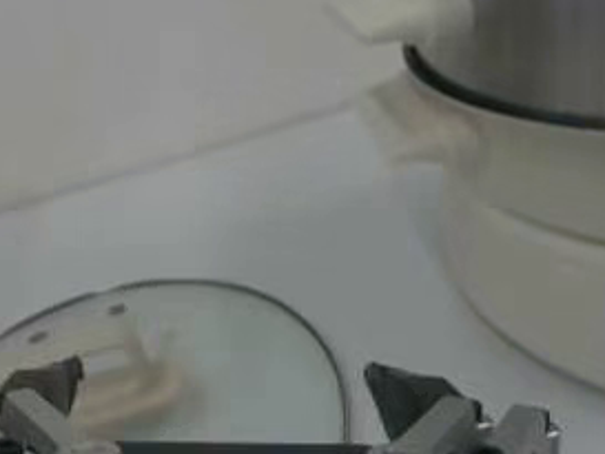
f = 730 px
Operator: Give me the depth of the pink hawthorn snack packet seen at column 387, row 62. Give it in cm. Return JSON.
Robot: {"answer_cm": null}
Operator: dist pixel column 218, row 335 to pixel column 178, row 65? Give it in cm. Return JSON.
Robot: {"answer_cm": 29.7}
